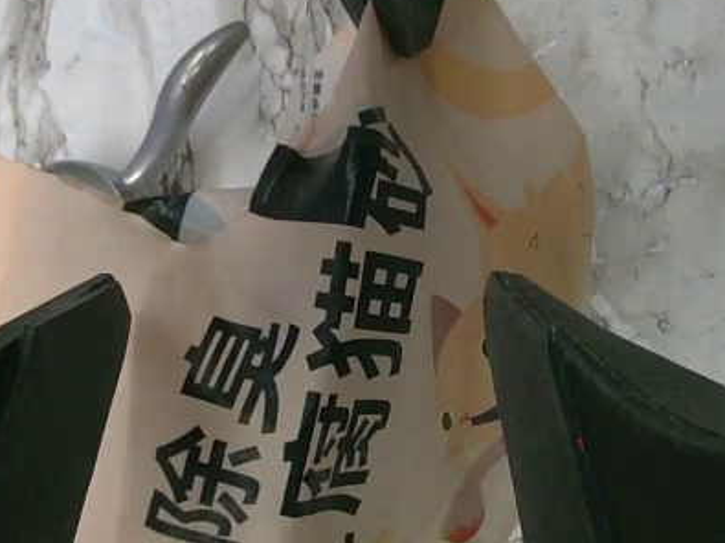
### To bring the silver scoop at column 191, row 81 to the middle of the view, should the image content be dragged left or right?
right

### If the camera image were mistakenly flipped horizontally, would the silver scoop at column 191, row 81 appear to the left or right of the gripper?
right

